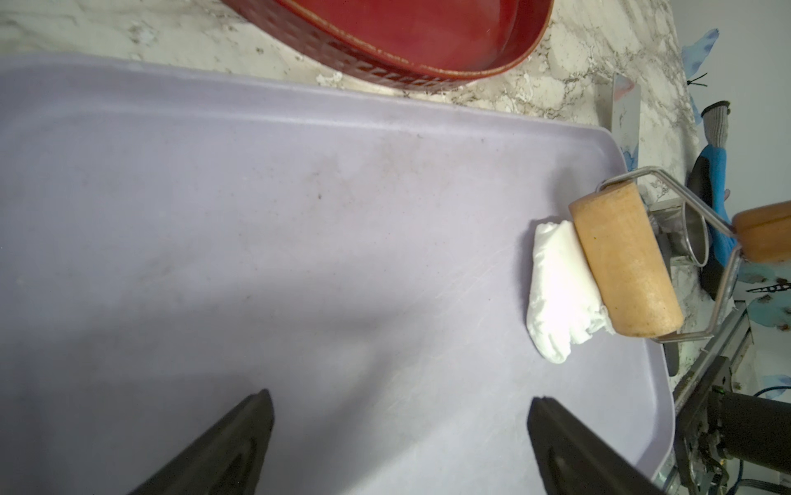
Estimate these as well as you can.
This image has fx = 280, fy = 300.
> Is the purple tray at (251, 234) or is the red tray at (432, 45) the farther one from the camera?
Farther: the red tray
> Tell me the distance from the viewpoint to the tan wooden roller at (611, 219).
16.6 cm.
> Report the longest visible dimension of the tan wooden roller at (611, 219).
Best guess, 9.0 cm.
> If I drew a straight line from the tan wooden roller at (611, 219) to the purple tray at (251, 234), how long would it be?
Around 19.3 cm.
